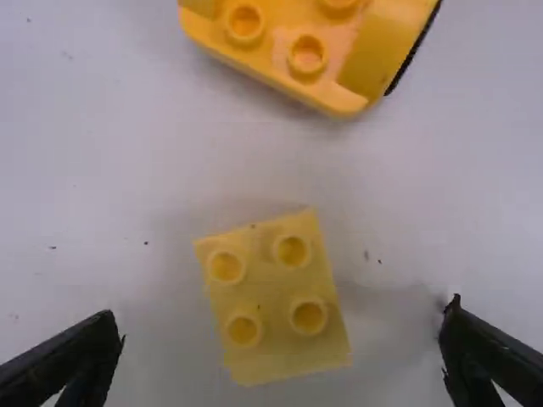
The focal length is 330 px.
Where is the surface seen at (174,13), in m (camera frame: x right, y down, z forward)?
(-0.032, -0.060, 0.101)

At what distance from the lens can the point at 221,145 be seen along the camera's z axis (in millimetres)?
104

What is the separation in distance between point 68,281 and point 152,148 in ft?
0.175

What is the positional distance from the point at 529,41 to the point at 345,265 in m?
0.085

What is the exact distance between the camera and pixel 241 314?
8.3cm

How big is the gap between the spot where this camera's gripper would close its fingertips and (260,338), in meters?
0.012

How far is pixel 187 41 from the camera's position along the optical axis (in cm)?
10.2

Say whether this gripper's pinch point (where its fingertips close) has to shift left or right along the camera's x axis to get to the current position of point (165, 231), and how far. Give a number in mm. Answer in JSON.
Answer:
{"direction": "left", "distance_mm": 37}

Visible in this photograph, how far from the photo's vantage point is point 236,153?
10.4cm

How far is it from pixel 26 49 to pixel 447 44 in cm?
13.1

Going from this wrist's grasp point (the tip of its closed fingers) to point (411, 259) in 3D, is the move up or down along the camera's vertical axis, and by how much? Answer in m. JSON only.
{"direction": "up", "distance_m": 0.018}

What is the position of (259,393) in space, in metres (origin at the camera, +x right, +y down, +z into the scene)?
(-0.006, 0.062, 0.109)

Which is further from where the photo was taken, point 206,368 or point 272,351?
point 206,368

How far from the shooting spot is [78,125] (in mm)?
106

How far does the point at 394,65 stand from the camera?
0.072 m

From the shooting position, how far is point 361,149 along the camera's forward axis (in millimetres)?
101

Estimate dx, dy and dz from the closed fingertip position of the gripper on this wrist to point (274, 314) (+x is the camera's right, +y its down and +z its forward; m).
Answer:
(-0.002, -0.007, -0.011)

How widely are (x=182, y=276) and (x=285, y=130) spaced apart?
2.26 inches

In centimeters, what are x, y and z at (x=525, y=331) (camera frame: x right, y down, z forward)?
(7.7, 3.9, 10.2)

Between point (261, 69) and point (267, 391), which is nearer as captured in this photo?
point (261, 69)

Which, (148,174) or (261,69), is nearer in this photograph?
(261,69)

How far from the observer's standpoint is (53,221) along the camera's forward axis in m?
0.109

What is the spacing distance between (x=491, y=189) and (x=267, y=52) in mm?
77

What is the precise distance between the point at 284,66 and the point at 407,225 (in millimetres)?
59

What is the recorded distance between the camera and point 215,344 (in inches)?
4.27
